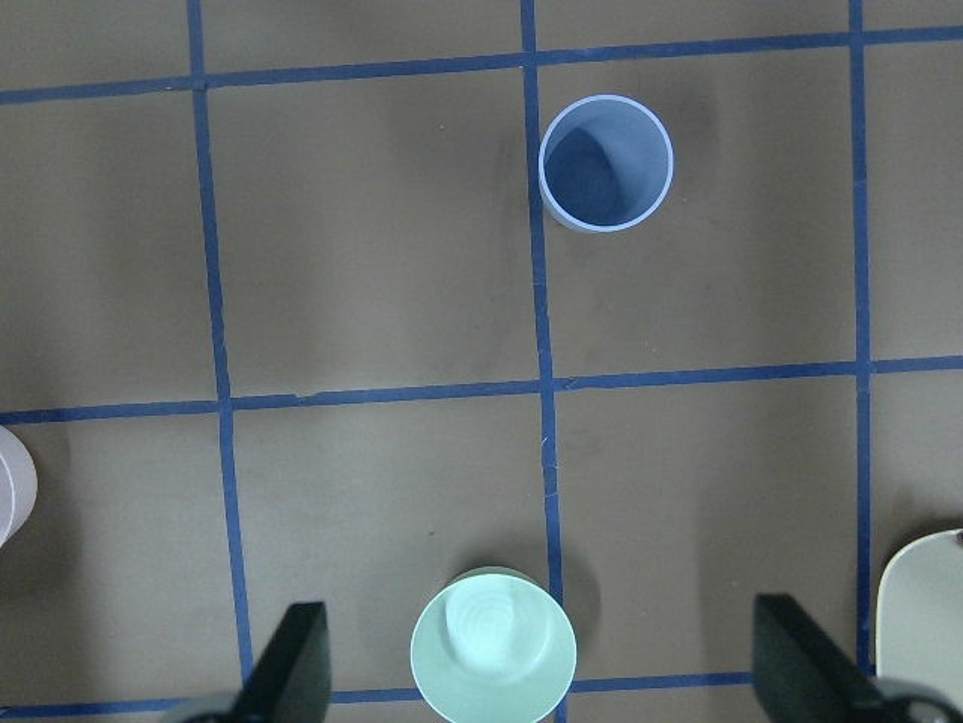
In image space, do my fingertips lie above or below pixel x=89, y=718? Above
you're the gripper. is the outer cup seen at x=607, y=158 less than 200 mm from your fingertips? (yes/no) No
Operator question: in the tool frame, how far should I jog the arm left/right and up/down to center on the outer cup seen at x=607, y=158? Right: 75 mm; up: 164 mm
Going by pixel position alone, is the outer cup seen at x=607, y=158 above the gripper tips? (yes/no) Yes
